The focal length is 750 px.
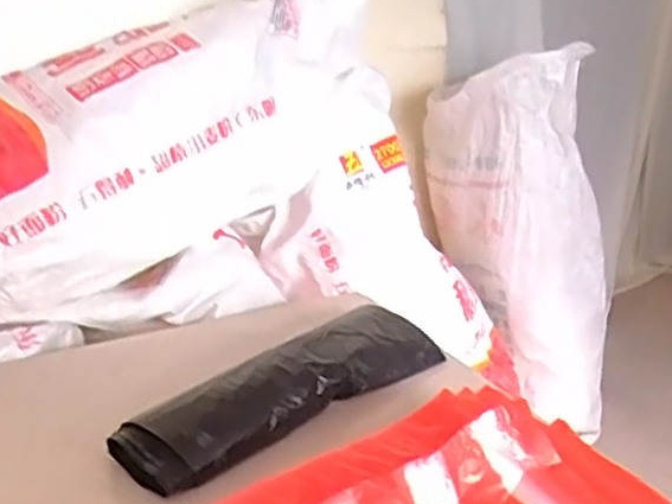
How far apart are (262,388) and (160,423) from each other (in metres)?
0.096

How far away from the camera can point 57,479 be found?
33.57 inches

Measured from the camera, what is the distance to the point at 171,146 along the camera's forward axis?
0.875m

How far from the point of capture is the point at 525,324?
4.363ft

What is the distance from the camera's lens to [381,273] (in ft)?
3.747

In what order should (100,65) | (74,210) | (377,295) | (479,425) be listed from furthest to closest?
1. (377,295)
2. (100,65)
3. (74,210)
4. (479,425)

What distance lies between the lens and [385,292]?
45.25 inches

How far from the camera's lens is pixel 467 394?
658mm

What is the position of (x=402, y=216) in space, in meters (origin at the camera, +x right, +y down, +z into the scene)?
(0.103, -0.055, 1.148)

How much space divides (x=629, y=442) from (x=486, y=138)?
2.189ft

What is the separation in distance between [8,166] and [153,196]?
14.9 centimetres

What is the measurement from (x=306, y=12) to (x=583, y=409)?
0.873 metres

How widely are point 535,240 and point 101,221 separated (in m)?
0.769

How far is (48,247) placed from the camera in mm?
796

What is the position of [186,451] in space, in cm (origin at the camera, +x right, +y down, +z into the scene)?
(-12.5, 16.8, 63.9)

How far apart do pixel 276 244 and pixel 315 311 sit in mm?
207

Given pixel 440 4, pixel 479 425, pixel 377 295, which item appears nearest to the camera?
pixel 479 425

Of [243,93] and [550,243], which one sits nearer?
[243,93]

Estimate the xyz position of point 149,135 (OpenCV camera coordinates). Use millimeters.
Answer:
(-205, -129, 861)

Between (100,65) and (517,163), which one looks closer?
(100,65)

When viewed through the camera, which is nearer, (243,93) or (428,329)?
(243,93)

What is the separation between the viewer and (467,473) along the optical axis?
0.556 m

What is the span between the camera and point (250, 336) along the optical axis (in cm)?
93.7
